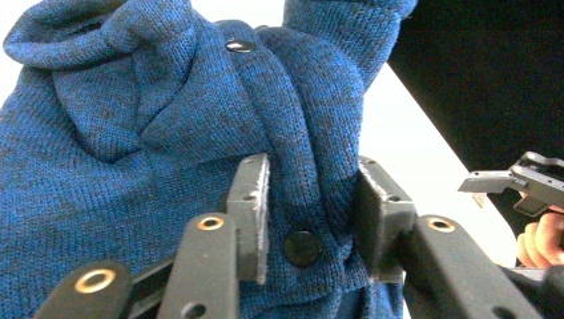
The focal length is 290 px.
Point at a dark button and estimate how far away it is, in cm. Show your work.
Location: (302, 245)
Opposite edges: (285, 249), (321, 249)
Span in the image = 321 - 285 = 36 px
Real span ≈ 1.2 cm
Depth = focal length * real span / span in the image = 290 * 1.2 / 36 = 9.7 cm
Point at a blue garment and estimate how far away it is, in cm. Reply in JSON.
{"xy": [140, 109], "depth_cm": 13.7}
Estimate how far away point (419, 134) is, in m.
0.363
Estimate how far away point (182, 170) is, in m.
0.127
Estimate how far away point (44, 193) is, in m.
0.114
